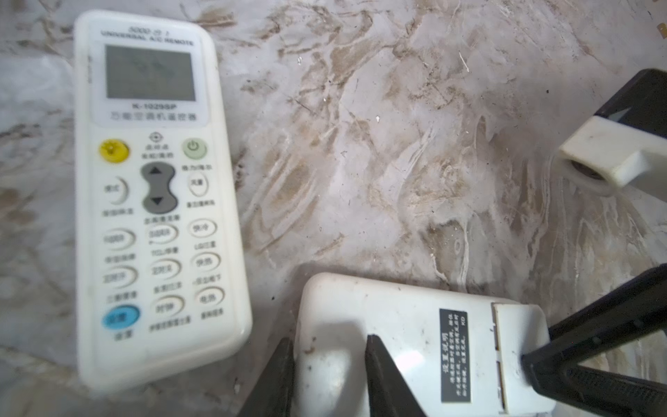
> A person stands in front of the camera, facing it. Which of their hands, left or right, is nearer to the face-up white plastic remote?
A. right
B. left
A. right
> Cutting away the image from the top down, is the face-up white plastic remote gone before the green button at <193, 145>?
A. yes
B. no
B. no
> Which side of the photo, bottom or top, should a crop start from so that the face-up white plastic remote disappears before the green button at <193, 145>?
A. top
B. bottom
B. bottom
